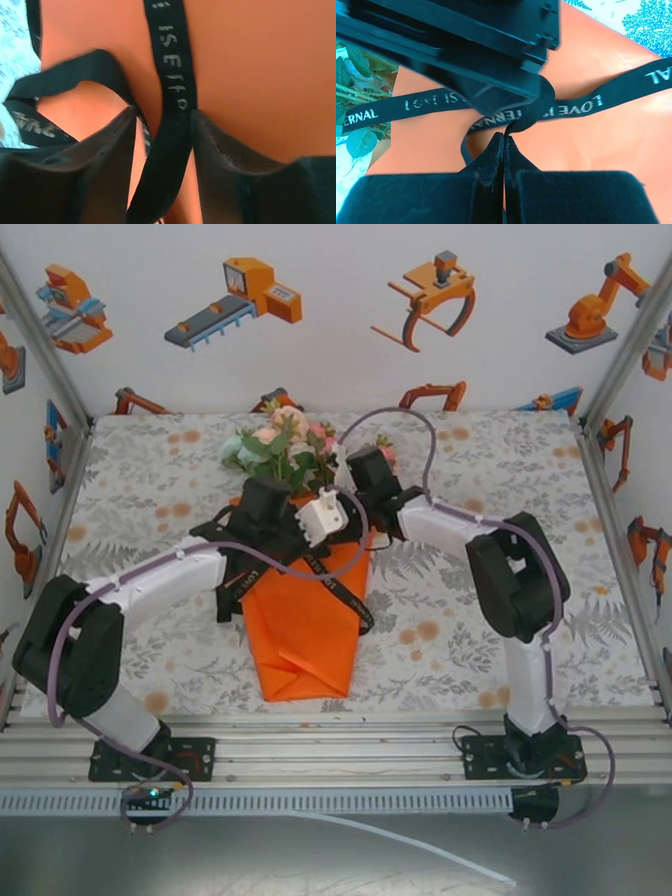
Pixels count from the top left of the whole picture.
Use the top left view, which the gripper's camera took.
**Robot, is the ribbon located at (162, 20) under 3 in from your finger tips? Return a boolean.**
True

